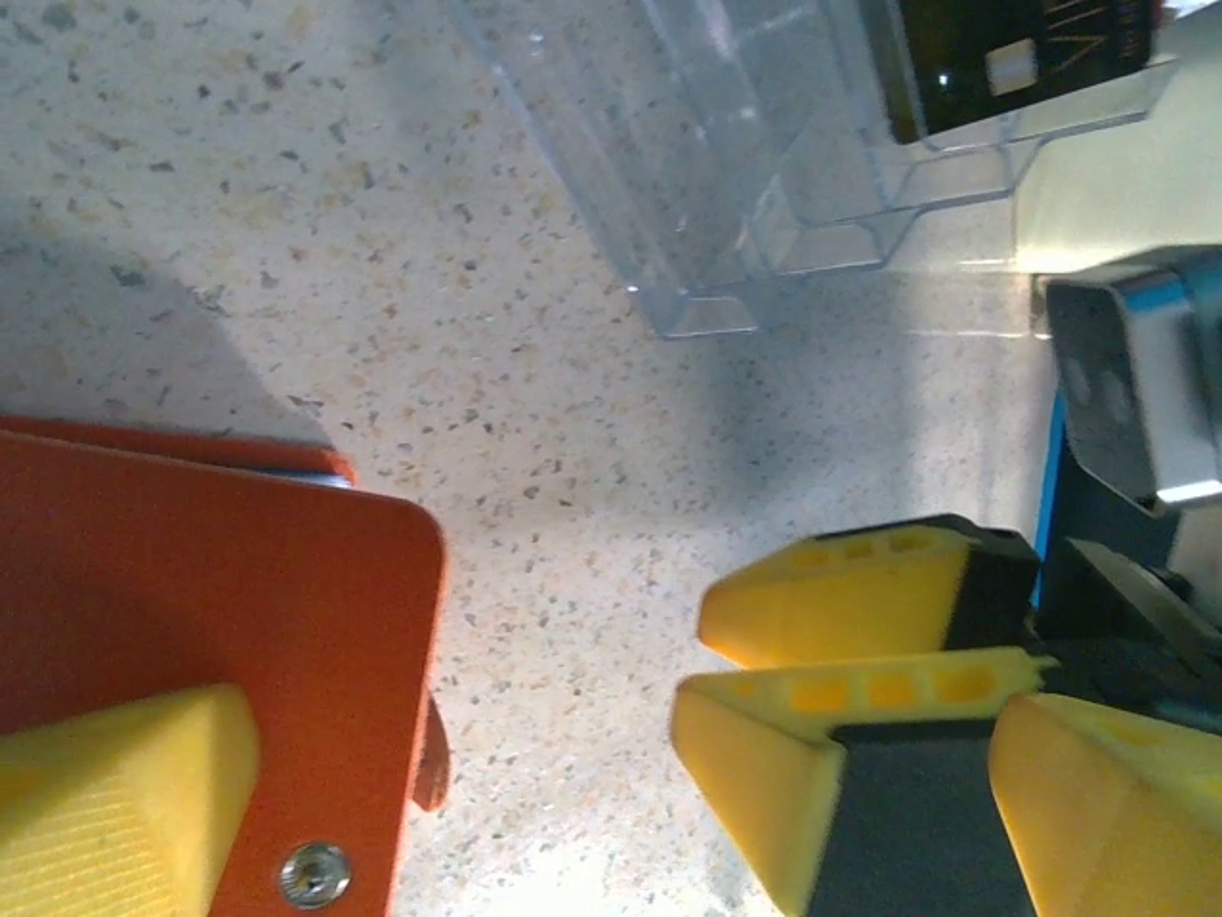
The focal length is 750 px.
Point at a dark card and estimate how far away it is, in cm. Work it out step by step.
Location: (993, 67)
Opposite edges: (879, 71), (1135, 71)
Size in pixels = 1135 - 879 = 256 px
Physical size: about 5.4 cm
Distance from the camera = focal length * physical size / size in pixels = 750 * 5.4 / 256 = 15.8 cm
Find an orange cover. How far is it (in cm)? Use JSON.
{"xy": [193, 612], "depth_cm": 9.2}
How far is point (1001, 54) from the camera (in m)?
0.163
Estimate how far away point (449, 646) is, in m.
0.169
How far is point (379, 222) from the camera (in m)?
0.141
